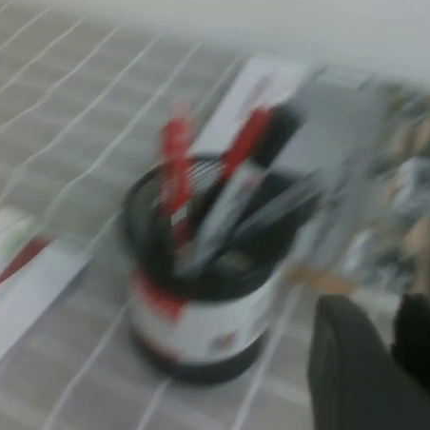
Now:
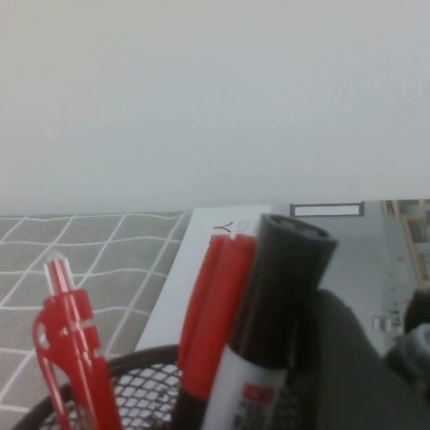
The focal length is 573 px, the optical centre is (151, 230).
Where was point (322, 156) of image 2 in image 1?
[352, 37]
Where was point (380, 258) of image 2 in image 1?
[359, 124]
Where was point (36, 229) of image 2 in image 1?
[124, 43]
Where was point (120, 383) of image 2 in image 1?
[192, 166]
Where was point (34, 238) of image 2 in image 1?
[122, 51]
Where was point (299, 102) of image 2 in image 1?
out of view
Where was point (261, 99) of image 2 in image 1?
out of view
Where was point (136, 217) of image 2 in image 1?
[202, 51]
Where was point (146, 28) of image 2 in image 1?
out of view
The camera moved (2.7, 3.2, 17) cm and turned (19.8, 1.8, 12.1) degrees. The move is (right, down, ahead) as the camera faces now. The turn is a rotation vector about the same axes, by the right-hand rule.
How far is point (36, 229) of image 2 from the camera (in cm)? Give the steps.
Same point in image 1: (124, 43)
Lens distortion: small
Corrected for the turn = (124, 43) rotated by (-19.8, -1.8, -12.1) degrees = (91, 257)
Parallax in x = 91 - 36 = 55 px
Pixels from centre = 91 - 151 = -60 px
Depth = (focal length * move right - pixels from centre * move ahead) / parallax = (573 * 2.7 - (-60) * 17) / 55 = (1547.1 - (-1020)) / 55 = 2567.1 / 55 = 46.7 cm
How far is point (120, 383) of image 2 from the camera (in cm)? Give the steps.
Same point in image 1: (192, 166)
Lens distortion: small
Corrected for the turn = (192, 166) rotated by (-19.8, -1.8, -12.1) degrees = (181, 360)
Parallax in x = 181 - 120 = 61 px
Pixels from centre = 181 - 151 = 30 px
Depth = (focal length * move right - pixels from centre * move ahead) / parallax = (573 * 2.7 - 30 * 17) / 61 = (1547.1 - 510) / 61 = 1037.1 / 61 = 17.0 cm
